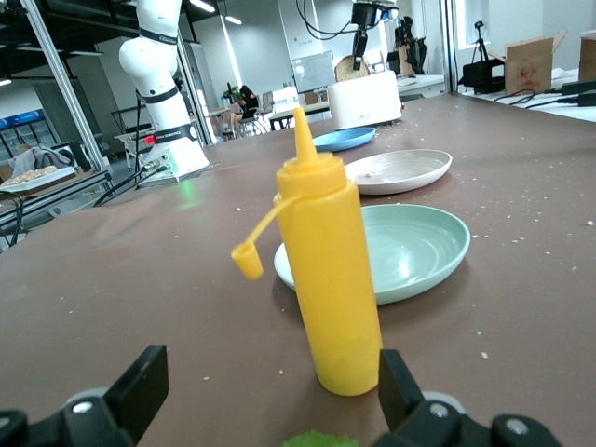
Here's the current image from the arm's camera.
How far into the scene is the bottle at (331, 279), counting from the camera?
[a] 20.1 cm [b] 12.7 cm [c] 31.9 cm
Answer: [a]
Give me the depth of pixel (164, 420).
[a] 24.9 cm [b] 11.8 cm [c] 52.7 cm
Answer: [a]
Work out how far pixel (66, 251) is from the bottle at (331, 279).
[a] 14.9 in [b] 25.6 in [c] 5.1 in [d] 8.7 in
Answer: [b]
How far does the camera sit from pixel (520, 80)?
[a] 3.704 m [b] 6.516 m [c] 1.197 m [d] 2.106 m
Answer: [c]
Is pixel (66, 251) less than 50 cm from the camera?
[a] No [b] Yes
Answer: [a]
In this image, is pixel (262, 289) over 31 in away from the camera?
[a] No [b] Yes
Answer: [a]
